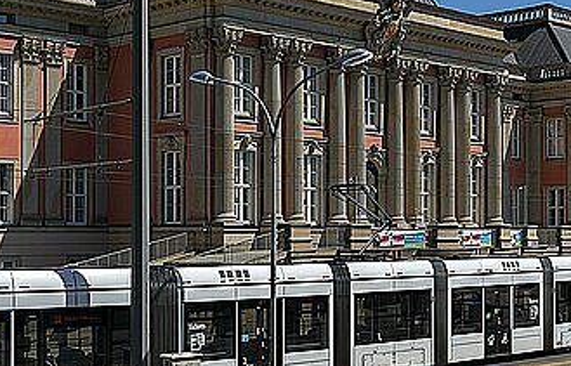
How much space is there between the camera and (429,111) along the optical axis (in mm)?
66999

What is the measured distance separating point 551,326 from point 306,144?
20.7 m

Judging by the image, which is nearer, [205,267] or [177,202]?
[205,267]

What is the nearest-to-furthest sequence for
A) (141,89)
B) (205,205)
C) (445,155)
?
1. (141,89)
2. (205,205)
3. (445,155)

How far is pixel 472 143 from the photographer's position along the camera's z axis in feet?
233

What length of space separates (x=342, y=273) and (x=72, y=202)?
2769 cm

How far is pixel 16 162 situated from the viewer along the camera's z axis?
56.8 meters

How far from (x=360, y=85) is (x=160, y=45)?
1033cm

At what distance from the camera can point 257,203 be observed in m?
57.0

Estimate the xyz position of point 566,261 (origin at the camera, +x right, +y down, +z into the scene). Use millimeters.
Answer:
(9365, 2602, 41984)

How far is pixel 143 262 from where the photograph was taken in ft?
89.1

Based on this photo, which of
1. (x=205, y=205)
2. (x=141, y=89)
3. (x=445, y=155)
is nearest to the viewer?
(x=141, y=89)

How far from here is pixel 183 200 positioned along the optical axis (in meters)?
56.1

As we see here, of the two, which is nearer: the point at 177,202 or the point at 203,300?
the point at 203,300

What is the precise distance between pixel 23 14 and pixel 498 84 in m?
27.5

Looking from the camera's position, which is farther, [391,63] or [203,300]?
[391,63]

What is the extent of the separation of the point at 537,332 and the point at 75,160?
2629 cm

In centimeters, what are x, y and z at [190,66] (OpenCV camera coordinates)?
(-419, -511, 5551)

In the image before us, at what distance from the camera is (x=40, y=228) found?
188 ft

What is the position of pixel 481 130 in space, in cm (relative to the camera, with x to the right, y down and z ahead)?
(1114, -296, 7151)

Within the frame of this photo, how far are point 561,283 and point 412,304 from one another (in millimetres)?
8028

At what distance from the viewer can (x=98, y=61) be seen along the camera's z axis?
59.4 meters

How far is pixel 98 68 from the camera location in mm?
59432
